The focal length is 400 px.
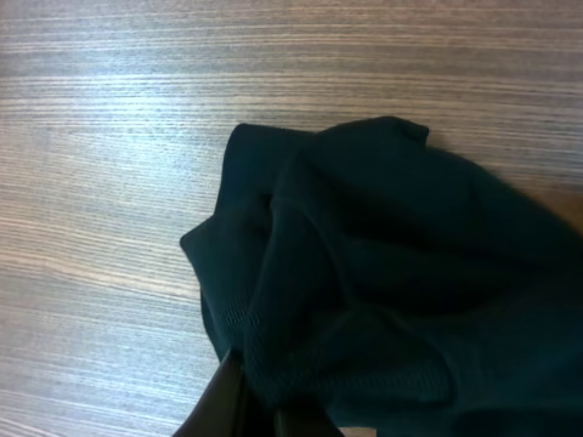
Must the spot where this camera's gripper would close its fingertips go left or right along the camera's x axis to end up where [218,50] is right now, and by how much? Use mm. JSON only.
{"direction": "left", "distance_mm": 35}

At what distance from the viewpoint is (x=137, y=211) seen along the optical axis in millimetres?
244

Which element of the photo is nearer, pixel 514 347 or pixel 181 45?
pixel 514 347

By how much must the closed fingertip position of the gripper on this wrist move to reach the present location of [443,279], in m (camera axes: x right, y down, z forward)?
(0.086, -0.002, 0.114)

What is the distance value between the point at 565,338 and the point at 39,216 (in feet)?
1.019

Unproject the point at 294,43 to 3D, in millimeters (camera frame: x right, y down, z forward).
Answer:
(1, -97, 218)

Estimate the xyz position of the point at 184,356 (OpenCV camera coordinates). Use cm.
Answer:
(-7.1, 9.1, 25.5)

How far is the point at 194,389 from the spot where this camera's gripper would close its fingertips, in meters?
0.189

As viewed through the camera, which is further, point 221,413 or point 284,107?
point 284,107

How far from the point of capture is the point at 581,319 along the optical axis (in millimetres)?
193

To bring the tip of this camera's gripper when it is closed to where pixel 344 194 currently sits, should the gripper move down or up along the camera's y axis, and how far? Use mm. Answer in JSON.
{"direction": "up", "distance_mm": 47}

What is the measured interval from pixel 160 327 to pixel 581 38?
283 millimetres

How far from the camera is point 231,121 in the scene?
22.9cm

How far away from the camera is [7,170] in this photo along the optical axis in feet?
0.827

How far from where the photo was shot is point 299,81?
22.1 centimetres

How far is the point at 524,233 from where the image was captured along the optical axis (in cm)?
21.3

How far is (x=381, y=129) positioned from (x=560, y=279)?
117mm

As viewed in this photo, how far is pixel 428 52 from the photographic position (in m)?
0.211

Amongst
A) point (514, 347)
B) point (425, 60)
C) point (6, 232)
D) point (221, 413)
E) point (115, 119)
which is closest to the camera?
point (221, 413)

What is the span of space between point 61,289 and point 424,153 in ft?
0.812

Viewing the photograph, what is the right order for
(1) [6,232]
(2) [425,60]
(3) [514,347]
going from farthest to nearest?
1. (1) [6,232]
2. (2) [425,60]
3. (3) [514,347]

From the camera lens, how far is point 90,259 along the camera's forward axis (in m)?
0.253

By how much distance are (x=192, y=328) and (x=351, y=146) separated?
0.150 m

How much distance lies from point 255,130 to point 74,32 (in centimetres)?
13.0

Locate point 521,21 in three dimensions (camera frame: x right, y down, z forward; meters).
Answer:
(0.114, -0.099, 0.204)

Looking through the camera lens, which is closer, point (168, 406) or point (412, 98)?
point (412, 98)

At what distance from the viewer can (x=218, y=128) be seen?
0.230 metres
